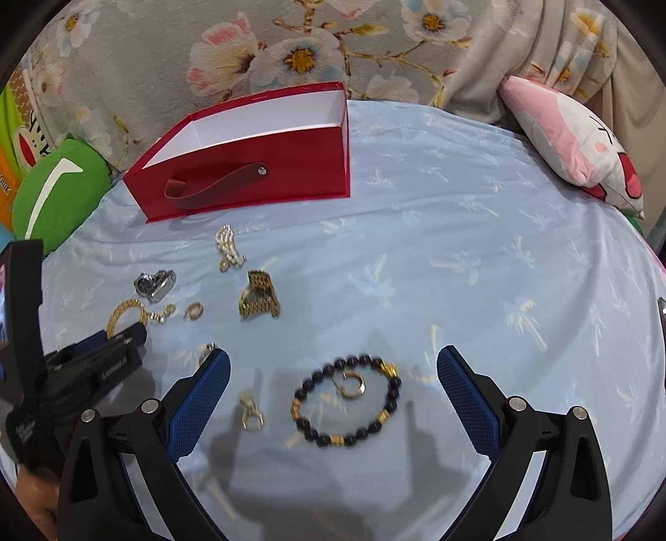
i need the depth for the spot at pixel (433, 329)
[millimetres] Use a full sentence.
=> Along the camera's viewing axis, the spot at pixel (433, 329) is 174 millimeters out.
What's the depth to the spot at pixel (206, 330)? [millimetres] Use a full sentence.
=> The distance from the camera to the spot at pixel (206, 330) is 188 millimeters.
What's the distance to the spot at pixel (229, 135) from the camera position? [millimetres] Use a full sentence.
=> From where the picture was taken, the spot at pixel (229, 135) is about 427 millimeters away.
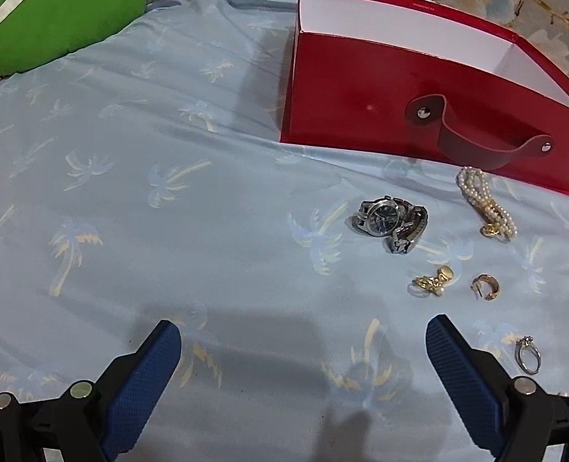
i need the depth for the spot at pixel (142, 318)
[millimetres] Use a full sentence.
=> Along the camera's viewing axis, the spot at pixel (142, 318) is 149 millimeters out.
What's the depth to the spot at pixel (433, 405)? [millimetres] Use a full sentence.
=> The distance from the camera to the spot at pixel (433, 405) is 129 millimeters.
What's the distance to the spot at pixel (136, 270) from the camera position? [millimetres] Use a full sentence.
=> From where the picture was taken, the spot at pixel (136, 270) is about 166 millimeters away.
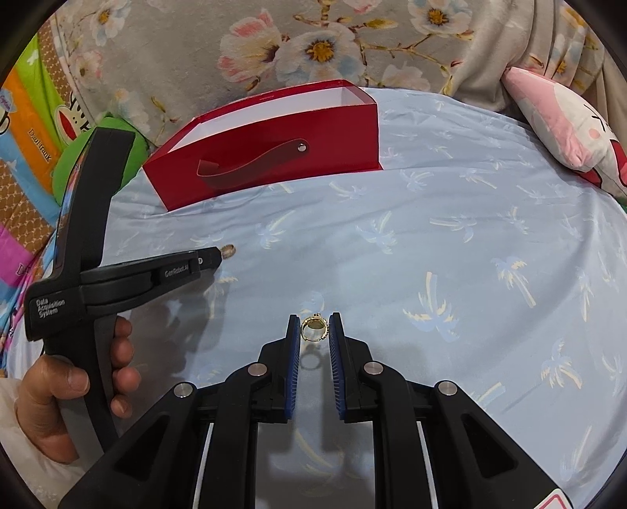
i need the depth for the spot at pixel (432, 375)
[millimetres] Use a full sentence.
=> Along the camera's viewing axis, the spot at pixel (432, 375) is 125 millimeters out.
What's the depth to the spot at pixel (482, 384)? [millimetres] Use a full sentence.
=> The distance from the camera to the spot at pixel (482, 384) is 111 millimeters.
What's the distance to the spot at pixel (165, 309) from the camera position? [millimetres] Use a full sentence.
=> From where the picture was taken, the spot at pixel (165, 309) is about 196 millimeters away.
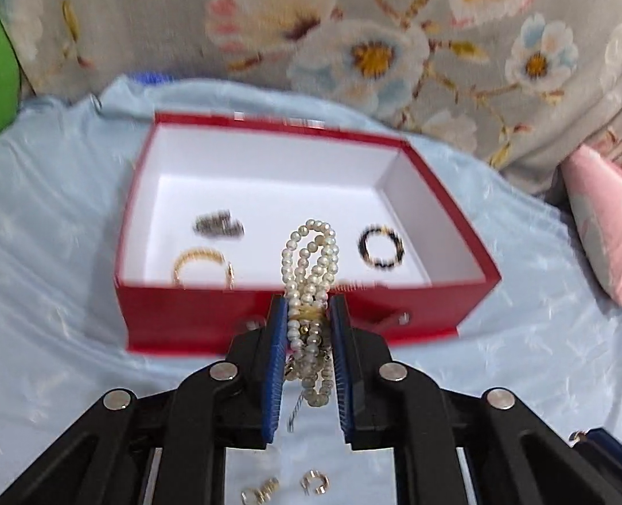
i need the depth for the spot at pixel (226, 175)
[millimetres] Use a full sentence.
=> Along the camera's viewing axis, the spot at pixel (226, 175) is 430 millimeters out.
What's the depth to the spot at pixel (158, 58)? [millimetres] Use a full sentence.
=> The distance from the camera to the spot at pixel (158, 58) is 439 millimeters.
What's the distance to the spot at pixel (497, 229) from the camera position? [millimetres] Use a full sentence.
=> From where the picture was taken, the spot at pixel (497, 229) is about 527 millimeters away.
